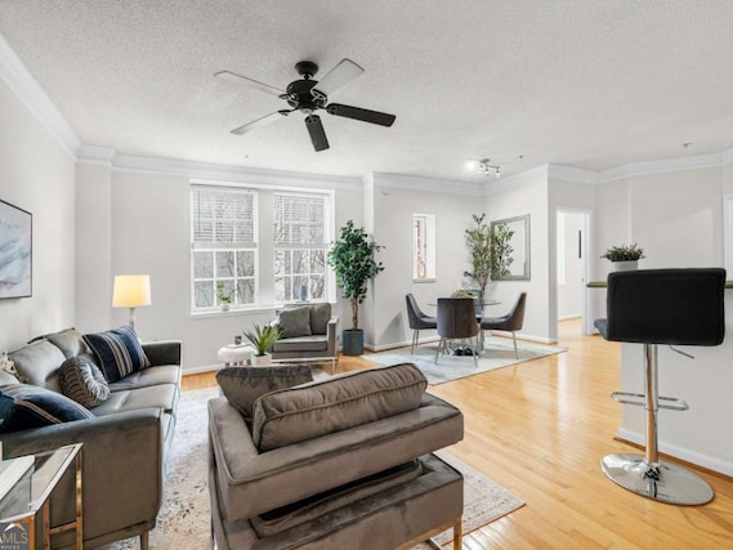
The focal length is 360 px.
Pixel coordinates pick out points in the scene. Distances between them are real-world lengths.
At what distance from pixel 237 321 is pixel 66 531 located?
3664 mm

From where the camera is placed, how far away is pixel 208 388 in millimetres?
3968

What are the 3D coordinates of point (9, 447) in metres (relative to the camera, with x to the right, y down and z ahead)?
(-1.34, 0.65, 1.33)

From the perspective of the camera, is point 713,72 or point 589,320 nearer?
point 713,72

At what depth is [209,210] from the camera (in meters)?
4.92

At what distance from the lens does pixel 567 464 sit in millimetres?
2328

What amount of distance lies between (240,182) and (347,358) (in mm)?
2921

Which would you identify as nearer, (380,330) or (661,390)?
(661,390)

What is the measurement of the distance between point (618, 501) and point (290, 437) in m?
1.92

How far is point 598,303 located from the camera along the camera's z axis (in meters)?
6.21

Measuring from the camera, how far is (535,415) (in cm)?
310

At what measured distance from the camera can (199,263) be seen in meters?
4.87

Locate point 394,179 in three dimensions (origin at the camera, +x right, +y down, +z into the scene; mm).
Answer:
(447, -1532, 5807)

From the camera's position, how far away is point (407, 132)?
3.93 metres

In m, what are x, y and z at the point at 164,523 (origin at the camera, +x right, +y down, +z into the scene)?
(-1.02, 1.25, 1.80)

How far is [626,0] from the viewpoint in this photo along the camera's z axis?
6.76 ft

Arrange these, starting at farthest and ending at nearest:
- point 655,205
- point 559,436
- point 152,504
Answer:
point 655,205 → point 559,436 → point 152,504

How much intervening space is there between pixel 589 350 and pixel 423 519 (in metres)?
5.02

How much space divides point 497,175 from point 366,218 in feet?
7.10

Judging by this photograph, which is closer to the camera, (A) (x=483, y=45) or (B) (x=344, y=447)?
(B) (x=344, y=447)

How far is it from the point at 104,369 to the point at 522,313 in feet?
15.4

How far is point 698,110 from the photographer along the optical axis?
3.60 meters

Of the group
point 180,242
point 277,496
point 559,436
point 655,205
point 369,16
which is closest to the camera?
point 277,496
